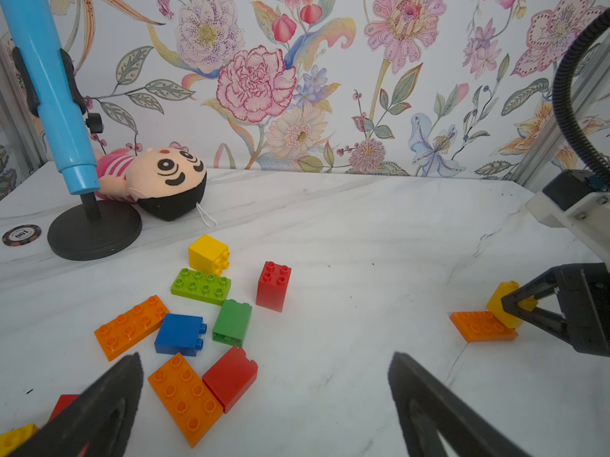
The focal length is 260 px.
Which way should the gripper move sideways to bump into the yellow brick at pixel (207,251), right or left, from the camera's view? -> left
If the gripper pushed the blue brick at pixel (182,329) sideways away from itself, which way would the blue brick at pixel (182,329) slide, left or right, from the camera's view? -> left
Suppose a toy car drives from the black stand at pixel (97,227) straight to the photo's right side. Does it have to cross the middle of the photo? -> yes
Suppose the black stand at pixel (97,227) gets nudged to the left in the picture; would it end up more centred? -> no
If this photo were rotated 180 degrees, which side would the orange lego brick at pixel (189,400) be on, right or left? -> right
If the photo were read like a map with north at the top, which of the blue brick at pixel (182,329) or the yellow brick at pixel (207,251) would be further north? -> the yellow brick
